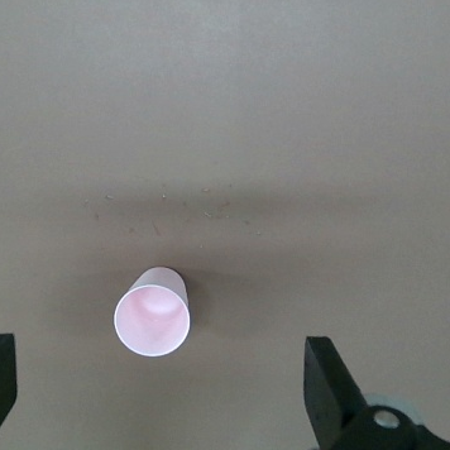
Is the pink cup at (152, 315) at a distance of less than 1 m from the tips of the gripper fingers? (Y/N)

Y

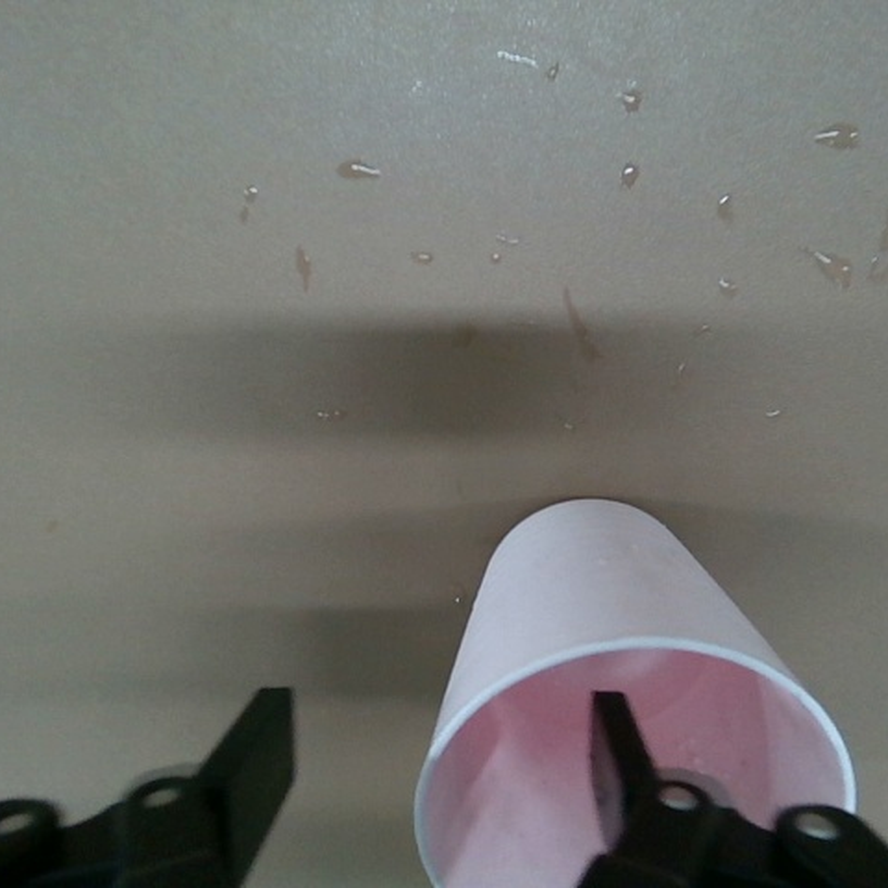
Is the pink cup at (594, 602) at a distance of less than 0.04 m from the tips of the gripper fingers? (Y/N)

N

